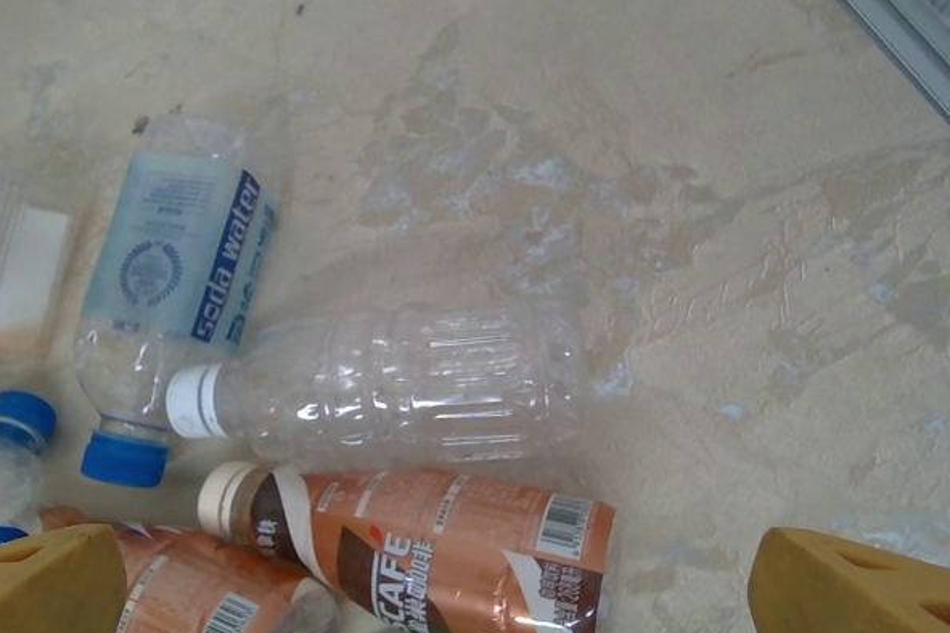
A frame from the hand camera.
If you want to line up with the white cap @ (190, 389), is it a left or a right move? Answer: Left, that's it.
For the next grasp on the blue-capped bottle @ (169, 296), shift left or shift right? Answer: Left, that's it.
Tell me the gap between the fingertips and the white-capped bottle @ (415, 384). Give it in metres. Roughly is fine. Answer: That's about 0.13 m.
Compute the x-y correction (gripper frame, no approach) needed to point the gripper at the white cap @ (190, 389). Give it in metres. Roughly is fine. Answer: It's 0.10 m left and 0.06 m down.
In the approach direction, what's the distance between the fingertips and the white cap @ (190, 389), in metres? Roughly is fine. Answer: Approx. 0.14 m.
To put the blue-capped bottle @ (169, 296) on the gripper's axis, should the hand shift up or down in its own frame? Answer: You'd move down.
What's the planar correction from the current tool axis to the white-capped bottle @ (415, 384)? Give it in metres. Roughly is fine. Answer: Shift 0.01 m left and 0.04 m down.
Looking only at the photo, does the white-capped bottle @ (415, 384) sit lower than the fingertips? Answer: No.
